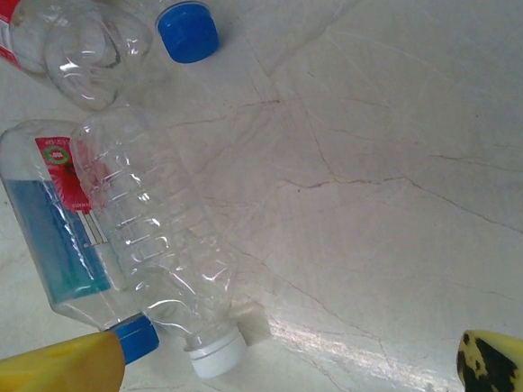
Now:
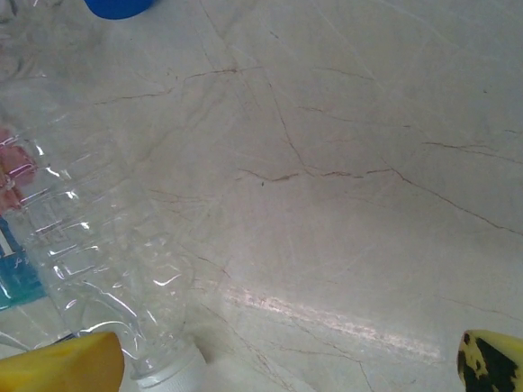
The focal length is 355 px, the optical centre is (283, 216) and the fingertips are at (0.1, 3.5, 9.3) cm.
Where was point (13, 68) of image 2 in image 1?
[110, 99]
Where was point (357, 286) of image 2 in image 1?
[377, 274]
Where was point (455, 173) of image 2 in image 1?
[456, 179]
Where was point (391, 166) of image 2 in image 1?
[403, 174]
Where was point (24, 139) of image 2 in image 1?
[113, 153]
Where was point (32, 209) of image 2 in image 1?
[115, 208]
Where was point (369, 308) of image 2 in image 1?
[387, 293]
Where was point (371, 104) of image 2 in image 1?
[387, 127]
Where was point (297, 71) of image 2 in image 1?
[328, 101]
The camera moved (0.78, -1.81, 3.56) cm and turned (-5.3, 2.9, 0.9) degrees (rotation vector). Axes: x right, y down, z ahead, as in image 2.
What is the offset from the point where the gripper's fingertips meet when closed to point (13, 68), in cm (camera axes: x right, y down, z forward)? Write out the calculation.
Match in image 1: (110, 99)
Lens distortion: small
With the camera's turn undone = (110, 99) rotated by (5.3, -2.9, -0.9) degrees = (78, 61)
Shift in x = 78 - 13 = 65 px
Pixels from centre = 78 - 283 = -205 px
Depth = (focal length * move right - pixels from centre * move ahead) / shift = (355 * 0.78 - (-205) * 3.56) / 65 = (276.9 - (-729.8)) / 65 = 1006.7 / 65 = 15.5 cm
Right of the camera = (x - centre x) * depth / focal length = (13 - 283) * 15.5 / 355 = -11.8 cm
Down from the camera = (y - centre y) * depth / focal length = (68 - 216) * 15.5 / 355 = -6.5 cm
Offset = (right, down, depth) - fingertips = (-11.8, -6.5, 15.5) - (0.1, 3.5, 9.3) = (-11.9, -10.0, 6.2) cm
Is that point where the fingertips would close? no
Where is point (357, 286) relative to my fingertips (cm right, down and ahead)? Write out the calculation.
Match in image 1: (377, 274)
Lens distortion: small
With the camera's turn undone = (377, 274) rotated by (5.3, -2.9, -0.9) degrees = (358, 239)
Shift in y = 239 - 286 = -47 px
Pixels from centre = 239 - 216 = 23 px
Depth = (focal length * move down - pixels from centre * move ahead) / shift = (355 * (-1.81) - 23 * 3.56) / (-47) = (-642.55 - 81.88) / (-47) = -724.43 / (-47) = 15.4 cm
Right of the camera = (x - centre x) * depth / focal length = (357 - 283) * 15.4 / 355 = 3.2 cm
Down from the camera = (y - centre y) * depth / focal length = (286 - 216) * 15.4 / 355 = 3.0 cm
Offset = (right, down, depth) - fingertips = (3.2, 3.0, 15.4) - (0.1, 3.5, 9.3) = (3.1, -0.5, 6.1) cm
Is that point where the fingertips would close? no
